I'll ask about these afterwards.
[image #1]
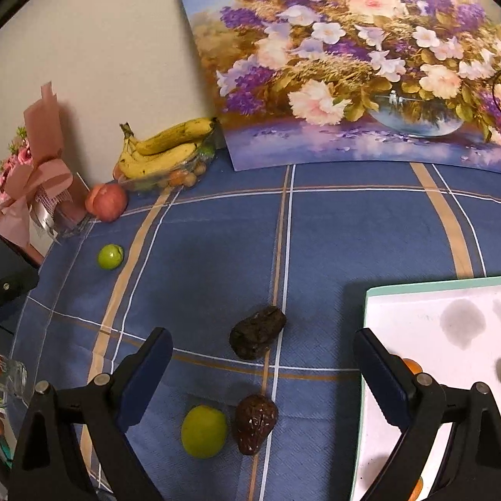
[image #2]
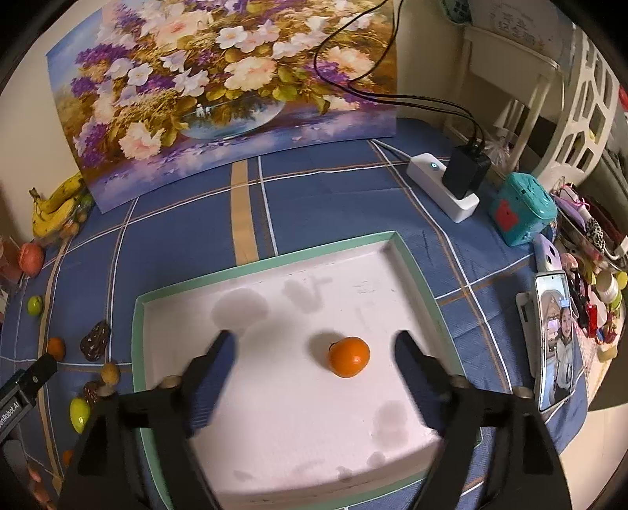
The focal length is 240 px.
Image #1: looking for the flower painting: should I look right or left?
right
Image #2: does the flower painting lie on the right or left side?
left
